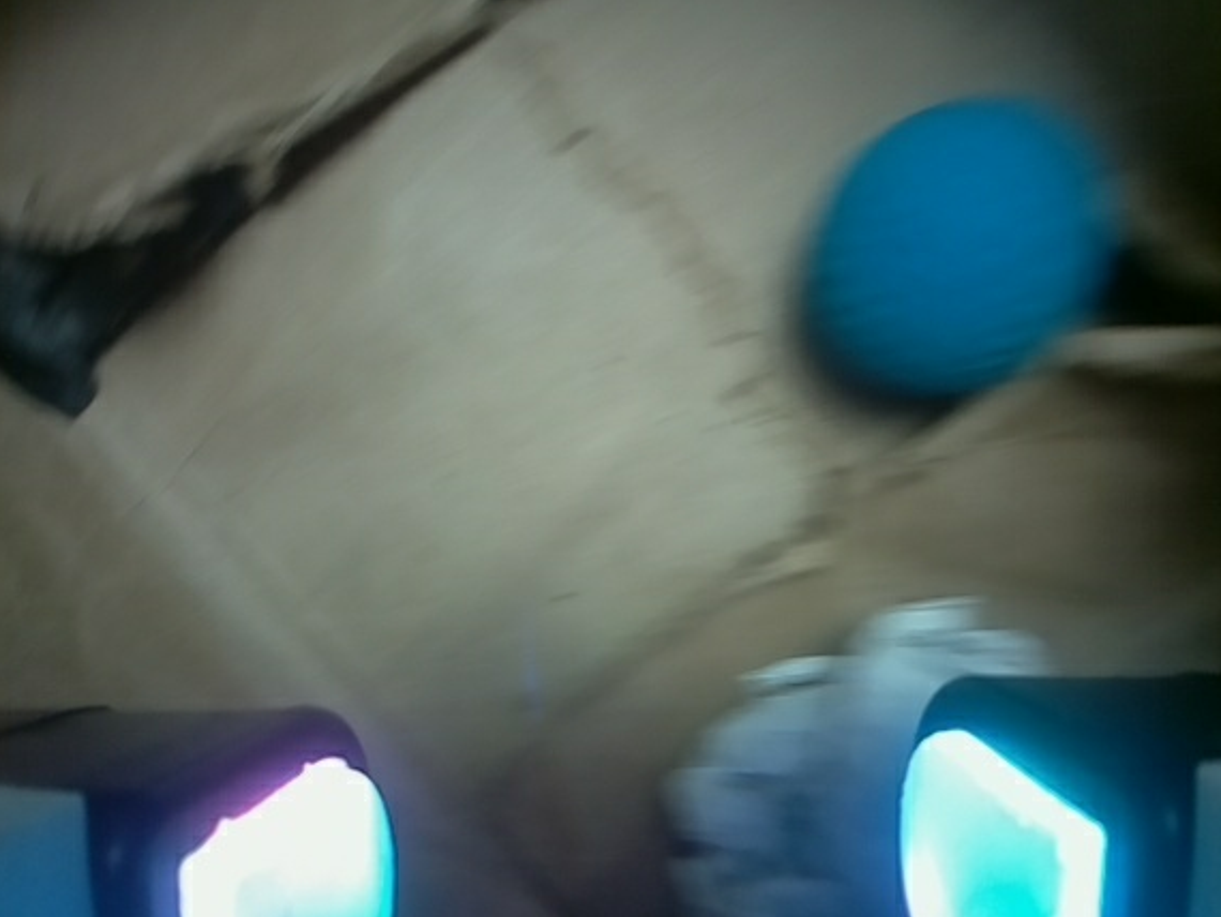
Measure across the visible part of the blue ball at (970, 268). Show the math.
Physical span: about 3.7 cm
Edges: (875, 141), (1034, 355)
Span in pixels = sqrt((1034 - 875)^2 + (355 - 141)^2) = 267 px
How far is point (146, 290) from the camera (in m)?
0.118
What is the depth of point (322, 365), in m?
0.121
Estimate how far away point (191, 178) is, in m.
0.107
